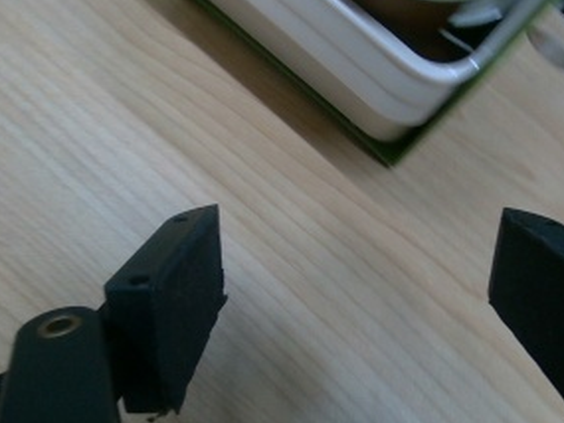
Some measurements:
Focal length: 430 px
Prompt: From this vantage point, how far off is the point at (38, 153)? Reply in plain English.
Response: The distance between the lens and the point at (38, 153) is 13.1 centimeters.

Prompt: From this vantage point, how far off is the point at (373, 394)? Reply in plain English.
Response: The distance between the lens and the point at (373, 394) is 12.7 centimeters.

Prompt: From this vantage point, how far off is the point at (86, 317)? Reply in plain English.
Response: The distance between the lens and the point at (86, 317) is 6.5 centimeters.

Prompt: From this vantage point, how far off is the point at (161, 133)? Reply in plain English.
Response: The distance between the lens and the point at (161, 133) is 15.0 centimeters.

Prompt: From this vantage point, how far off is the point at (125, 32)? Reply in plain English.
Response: The distance between the lens and the point at (125, 32) is 16.8 centimeters.

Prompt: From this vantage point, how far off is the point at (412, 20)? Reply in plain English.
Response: The distance between the lens and the point at (412, 20) is 11.1 centimeters.

